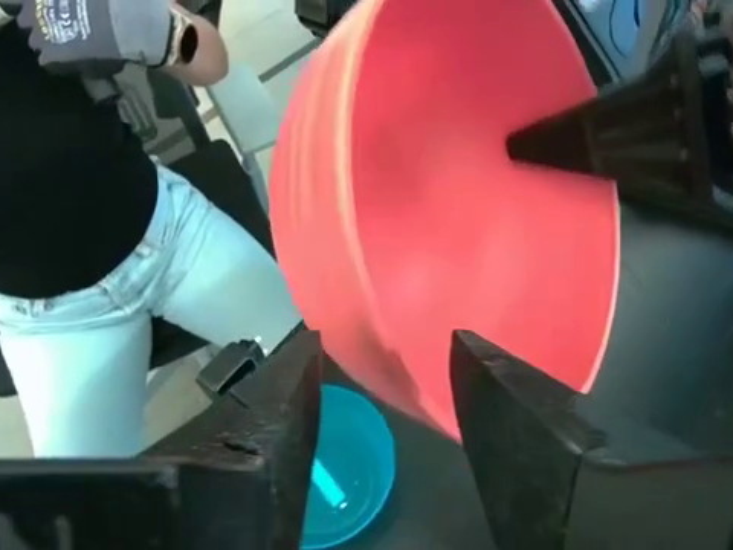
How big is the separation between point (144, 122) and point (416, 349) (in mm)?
1023

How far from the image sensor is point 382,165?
195mm

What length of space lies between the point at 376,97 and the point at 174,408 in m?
1.280

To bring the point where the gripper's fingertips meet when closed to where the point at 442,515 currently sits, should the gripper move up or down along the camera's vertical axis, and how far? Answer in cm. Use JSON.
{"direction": "down", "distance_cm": 16.0}

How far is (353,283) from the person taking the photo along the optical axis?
0.383 feet

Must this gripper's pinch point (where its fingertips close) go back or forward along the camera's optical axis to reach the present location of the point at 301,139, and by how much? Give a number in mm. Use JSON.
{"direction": "forward", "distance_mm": 21}

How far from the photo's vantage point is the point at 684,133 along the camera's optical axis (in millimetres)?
170

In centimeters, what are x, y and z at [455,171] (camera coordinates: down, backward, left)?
(-4.5, -21.8, -3.9)

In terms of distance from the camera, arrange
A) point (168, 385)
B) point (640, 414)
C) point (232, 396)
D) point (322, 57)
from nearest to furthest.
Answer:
point (232, 396), point (322, 57), point (640, 414), point (168, 385)

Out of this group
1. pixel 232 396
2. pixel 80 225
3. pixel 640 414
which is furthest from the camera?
pixel 80 225

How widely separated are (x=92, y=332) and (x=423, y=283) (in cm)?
64.7

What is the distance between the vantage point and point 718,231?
51.9 cm

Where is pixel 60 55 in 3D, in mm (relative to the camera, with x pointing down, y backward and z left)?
(-187, -414, 262)

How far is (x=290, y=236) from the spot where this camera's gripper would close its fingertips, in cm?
5.0

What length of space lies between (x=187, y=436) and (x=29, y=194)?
2.115ft

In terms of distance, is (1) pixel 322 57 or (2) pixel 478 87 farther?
(2) pixel 478 87

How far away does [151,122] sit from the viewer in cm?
103.4

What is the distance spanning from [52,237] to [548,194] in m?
0.627

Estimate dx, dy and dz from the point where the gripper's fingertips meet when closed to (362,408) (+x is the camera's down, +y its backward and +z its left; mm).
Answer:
(86, -283, 10)

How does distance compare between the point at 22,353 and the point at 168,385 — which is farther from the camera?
the point at 168,385

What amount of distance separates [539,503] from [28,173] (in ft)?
2.161

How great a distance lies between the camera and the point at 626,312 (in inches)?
18.43

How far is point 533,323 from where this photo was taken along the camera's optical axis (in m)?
0.205

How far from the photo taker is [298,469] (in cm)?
7.9

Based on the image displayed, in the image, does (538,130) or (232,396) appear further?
(538,130)

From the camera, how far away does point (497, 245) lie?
221 millimetres

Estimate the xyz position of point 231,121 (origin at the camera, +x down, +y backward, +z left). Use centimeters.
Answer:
(-26.0, -83.5, 22.9)
